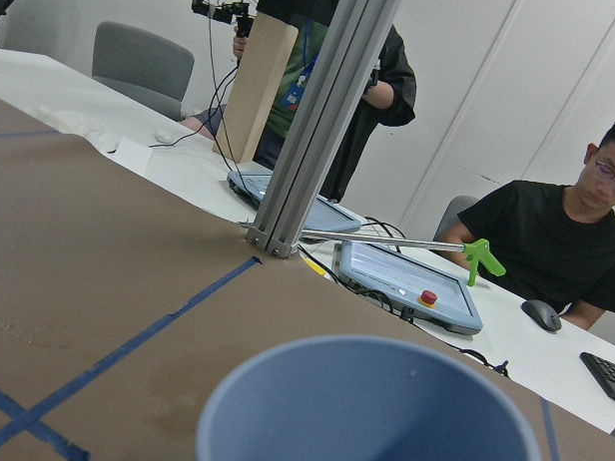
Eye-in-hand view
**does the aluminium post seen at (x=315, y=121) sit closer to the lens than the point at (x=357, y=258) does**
yes

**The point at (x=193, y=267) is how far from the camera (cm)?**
Somewhere near 52.9 centimetres.

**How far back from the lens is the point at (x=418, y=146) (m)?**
Somewhere near 2.434 metres.

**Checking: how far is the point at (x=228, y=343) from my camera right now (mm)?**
Close to 433 millimetres.

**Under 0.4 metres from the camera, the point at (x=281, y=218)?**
no

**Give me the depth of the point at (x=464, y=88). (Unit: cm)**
Approximately 230.6 centimetres.

